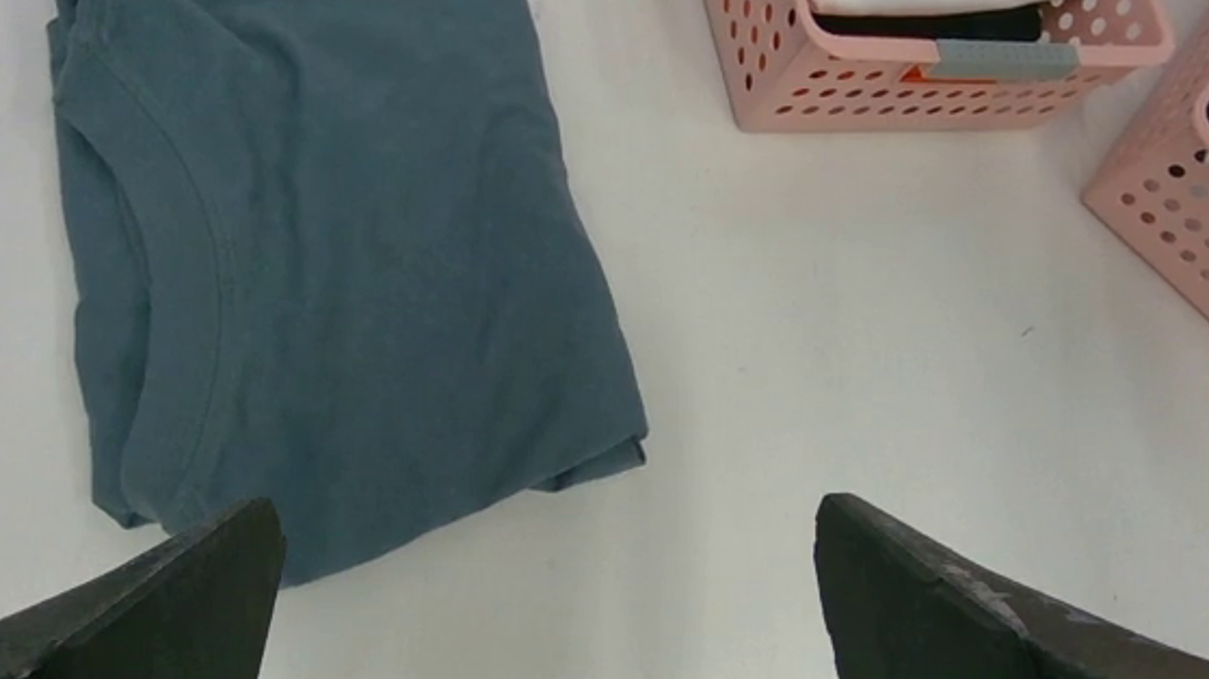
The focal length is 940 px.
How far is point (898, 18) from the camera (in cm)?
47.5
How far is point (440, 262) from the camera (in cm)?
37.2
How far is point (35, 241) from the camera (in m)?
0.361
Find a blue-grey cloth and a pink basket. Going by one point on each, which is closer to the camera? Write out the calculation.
Blue-grey cloth: at (355, 360), depth ≈ 35.5 cm
Pink basket: at (1175, 193), depth ≈ 47.2 cm
Comparison: 35.5 < 47.2
Answer: blue-grey cloth
